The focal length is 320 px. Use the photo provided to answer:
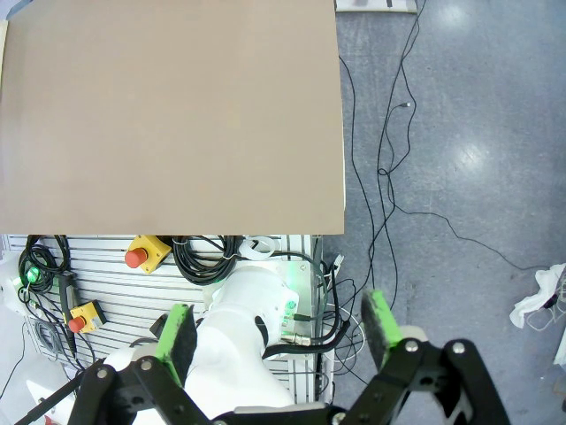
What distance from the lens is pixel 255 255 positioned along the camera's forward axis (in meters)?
0.61

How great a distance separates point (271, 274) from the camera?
2.074ft

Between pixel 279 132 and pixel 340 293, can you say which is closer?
pixel 279 132

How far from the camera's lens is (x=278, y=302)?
0.58 m

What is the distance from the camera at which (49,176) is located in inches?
21.57

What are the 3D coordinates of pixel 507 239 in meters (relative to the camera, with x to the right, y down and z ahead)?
(1.057, 0.105, 1.248)

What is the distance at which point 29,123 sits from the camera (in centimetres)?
53.2

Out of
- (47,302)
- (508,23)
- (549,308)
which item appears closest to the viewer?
(47,302)

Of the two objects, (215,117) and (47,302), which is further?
(47,302)

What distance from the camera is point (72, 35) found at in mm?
476

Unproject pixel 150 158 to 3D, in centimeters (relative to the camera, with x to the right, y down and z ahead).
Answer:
(-22.6, -10.1, 50.3)

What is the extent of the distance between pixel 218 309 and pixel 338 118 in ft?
1.15

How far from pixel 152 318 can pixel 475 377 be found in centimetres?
79.3

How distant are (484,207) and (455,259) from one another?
275 millimetres

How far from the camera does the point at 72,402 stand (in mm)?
742

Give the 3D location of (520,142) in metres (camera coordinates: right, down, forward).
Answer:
(1.093, -0.343, 1.156)

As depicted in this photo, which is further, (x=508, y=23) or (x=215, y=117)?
(x=508, y=23)

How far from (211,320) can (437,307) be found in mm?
1272

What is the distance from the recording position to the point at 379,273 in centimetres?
137.3

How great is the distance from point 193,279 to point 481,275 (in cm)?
131.7

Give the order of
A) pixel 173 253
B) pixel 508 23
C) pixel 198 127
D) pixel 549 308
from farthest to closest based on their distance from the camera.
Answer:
pixel 549 308, pixel 508 23, pixel 173 253, pixel 198 127

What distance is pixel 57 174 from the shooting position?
0.54 metres

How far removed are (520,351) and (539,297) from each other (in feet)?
1.23
